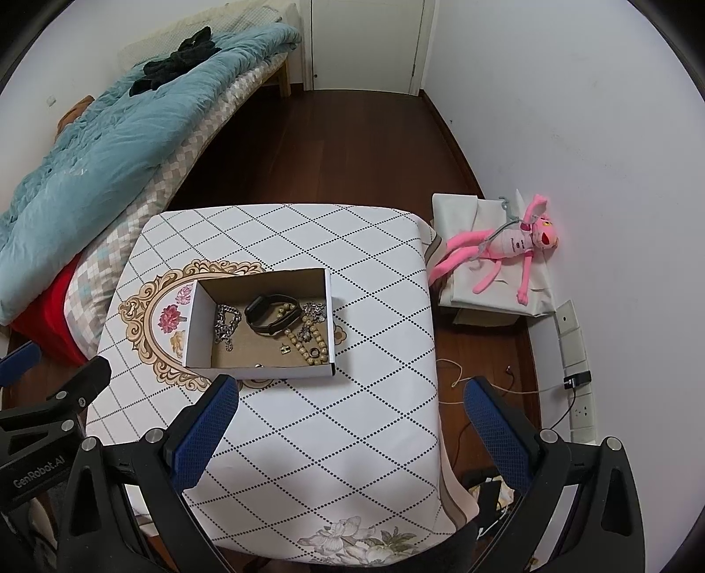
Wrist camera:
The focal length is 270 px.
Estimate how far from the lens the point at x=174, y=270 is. 396mm
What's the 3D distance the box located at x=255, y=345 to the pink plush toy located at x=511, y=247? 707mm
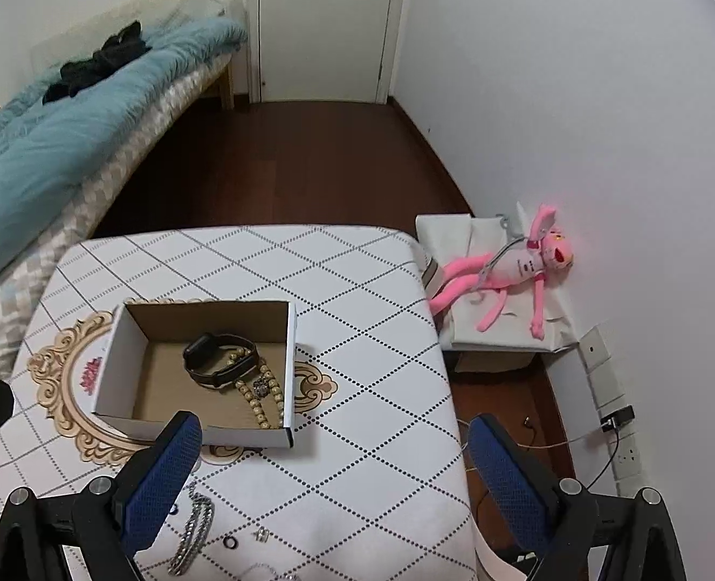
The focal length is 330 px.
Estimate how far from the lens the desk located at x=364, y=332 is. 364mm
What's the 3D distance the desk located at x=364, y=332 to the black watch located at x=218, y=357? 159mm
